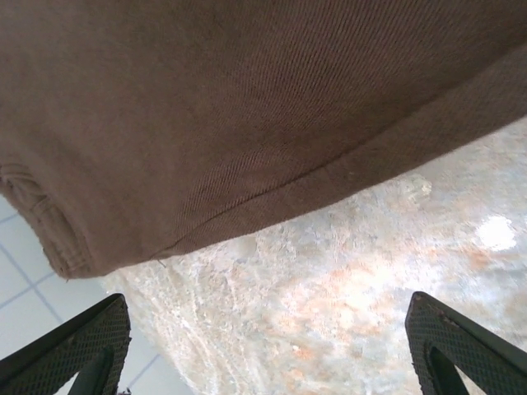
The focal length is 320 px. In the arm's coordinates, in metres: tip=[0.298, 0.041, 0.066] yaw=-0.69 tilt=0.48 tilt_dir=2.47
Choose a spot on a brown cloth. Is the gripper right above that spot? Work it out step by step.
Brown cloth: pixel (170, 127)
Spot straight below the gripper: (330, 219)
Error right in the image ≈ -0.084 m
Error up in the image ≈ 0.033 m
Image right, in the arm's axes = (cos(yaw), sin(yaw)) = (cos(-0.69), sin(-0.69)) = (0.771, -0.637)
Image up, in the arm's axes = (-sin(yaw), cos(yaw)) = (0.637, 0.771)
Move = error right * image right + error up * image up = -0.084 * (0.771, -0.637) + 0.033 * (0.637, 0.771) = (-0.044, 0.079) m
New position = tip + move = (0.298, 0.041) + (-0.044, 0.079) = (0.254, 0.120) m
Length of the move = sqrt((-0.044)^2 + 0.079^2) = 0.090 m
Lined up (within 0.02 m)? 0.090 >= 0.02, so no
